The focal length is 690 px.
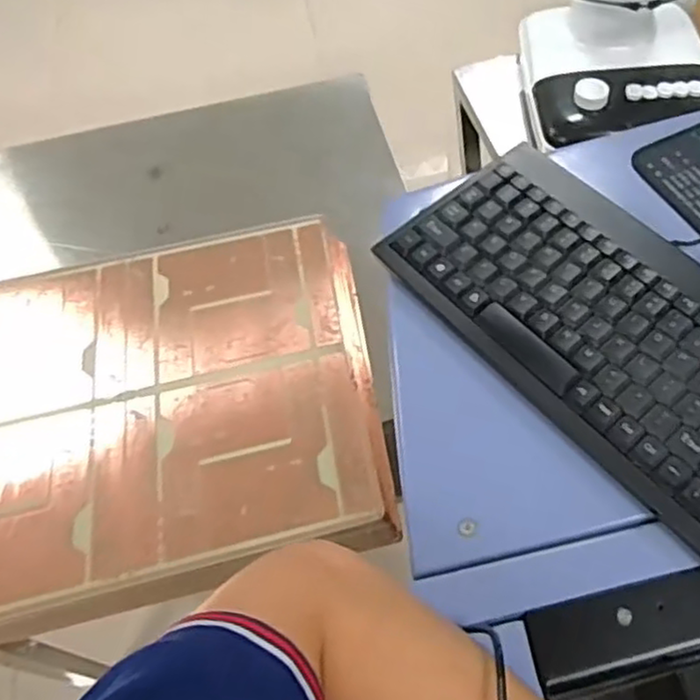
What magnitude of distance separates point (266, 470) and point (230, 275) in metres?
0.25

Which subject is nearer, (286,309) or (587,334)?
(587,334)

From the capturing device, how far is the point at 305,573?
1.043ft

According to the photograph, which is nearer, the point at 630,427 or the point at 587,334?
the point at 630,427

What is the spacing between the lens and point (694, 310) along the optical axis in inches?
15.43

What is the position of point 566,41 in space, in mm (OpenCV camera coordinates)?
(314, -440, 949)

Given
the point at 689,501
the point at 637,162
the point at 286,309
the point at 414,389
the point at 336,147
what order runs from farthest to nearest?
the point at 336,147
the point at 286,309
the point at 637,162
the point at 414,389
the point at 689,501

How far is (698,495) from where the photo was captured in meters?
0.34

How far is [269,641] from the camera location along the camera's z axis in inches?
10.85

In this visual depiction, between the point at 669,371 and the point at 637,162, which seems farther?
the point at 637,162

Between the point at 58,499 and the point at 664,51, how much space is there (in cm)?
92.4

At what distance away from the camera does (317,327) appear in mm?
764

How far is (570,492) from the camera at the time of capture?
0.38 m

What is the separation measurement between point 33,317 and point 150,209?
227 millimetres

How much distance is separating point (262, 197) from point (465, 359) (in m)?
0.63

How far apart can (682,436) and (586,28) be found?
0.78 m

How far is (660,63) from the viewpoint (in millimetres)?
909

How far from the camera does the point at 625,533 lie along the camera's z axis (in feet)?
1.18

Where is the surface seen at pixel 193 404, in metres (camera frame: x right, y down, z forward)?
(-0.146, 0.056, 0.742)

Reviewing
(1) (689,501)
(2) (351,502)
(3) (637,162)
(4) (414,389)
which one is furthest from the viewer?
(2) (351,502)

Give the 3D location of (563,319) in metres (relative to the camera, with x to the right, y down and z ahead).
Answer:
(0.135, -0.019, 0.413)

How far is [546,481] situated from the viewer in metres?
0.39

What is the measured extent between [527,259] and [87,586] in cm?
48.3
